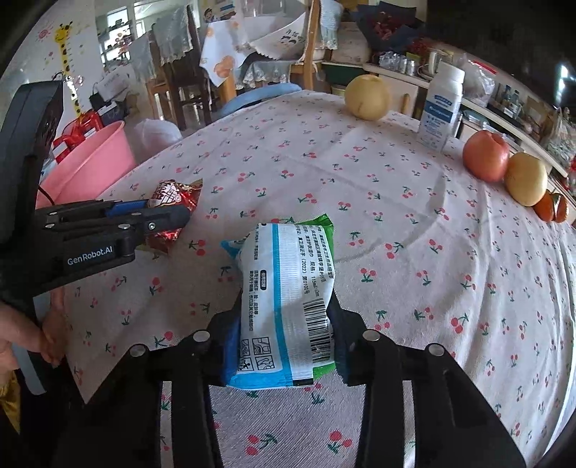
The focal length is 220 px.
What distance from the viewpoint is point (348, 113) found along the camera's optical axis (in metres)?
0.32

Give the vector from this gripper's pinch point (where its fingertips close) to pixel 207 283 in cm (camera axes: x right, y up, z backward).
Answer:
(-5.6, 0.7, -0.9)

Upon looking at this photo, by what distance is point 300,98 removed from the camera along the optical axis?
14.93 inches

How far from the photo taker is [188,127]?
4.723ft

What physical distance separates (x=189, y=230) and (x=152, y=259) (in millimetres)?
39

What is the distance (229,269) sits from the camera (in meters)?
0.14

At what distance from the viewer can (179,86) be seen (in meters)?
1.15

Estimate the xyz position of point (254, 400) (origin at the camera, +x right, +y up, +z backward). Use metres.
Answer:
(-0.019, -0.085, -0.093)

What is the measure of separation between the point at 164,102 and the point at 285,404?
238.3cm

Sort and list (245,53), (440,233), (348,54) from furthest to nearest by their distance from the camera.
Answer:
(348,54) → (245,53) → (440,233)

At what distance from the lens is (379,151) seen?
0.24 m

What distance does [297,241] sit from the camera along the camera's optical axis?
11.6cm

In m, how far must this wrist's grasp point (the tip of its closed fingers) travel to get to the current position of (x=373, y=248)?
0.07

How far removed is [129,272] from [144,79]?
1818 millimetres

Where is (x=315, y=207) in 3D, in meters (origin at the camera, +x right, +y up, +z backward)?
(0.021, 0.025, -0.179)

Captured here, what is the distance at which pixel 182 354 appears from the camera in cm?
6.3

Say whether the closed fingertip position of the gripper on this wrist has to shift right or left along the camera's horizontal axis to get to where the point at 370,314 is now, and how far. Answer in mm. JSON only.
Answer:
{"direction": "right", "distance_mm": 47}

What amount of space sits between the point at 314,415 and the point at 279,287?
2.83 inches

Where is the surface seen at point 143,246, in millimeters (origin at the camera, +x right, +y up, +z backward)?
(-120, -7, -154)

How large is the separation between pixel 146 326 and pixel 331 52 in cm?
166.0

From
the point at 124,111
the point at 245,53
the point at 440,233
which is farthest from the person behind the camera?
the point at 124,111

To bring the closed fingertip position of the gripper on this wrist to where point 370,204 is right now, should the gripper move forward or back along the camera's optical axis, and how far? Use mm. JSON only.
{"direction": "forward", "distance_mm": 52}

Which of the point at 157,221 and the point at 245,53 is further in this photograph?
the point at 245,53

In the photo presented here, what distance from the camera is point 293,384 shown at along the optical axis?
0.08 meters

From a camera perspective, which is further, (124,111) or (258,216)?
(124,111)

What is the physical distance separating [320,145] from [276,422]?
0.27 metres

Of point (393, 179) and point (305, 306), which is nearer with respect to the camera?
point (305, 306)
